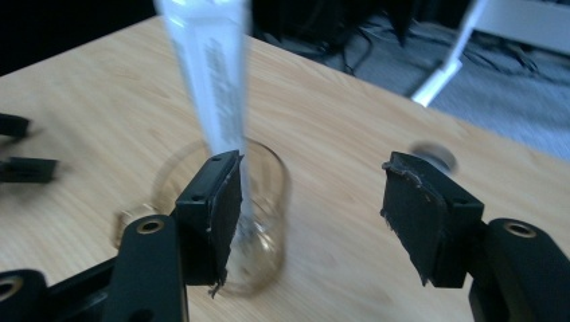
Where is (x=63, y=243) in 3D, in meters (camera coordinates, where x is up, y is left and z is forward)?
(-0.073, 0.195, 0.256)

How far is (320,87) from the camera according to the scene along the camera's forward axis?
40.9cm

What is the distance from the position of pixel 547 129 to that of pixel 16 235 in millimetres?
1663

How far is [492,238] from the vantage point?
0.062 metres

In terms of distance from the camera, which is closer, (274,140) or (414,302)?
(414,302)

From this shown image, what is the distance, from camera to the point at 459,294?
22.4cm

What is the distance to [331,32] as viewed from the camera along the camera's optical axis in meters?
1.555

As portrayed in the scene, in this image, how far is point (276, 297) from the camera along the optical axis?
0.733 ft

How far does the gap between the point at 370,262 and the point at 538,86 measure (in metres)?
1.726

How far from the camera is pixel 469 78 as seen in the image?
1471 mm

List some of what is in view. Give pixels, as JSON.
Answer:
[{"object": "packet", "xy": [214, 81]}, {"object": "cup", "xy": [260, 222]}]

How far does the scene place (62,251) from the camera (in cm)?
25.1

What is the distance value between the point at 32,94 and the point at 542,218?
62.1 cm

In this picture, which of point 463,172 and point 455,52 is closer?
point 463,172

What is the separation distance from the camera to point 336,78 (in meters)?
0.424

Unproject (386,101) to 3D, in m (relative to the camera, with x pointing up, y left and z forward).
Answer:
(0.079, -0.136, 0.388)

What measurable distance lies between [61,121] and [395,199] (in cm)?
42.3

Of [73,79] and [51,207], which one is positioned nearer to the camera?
[51,207]
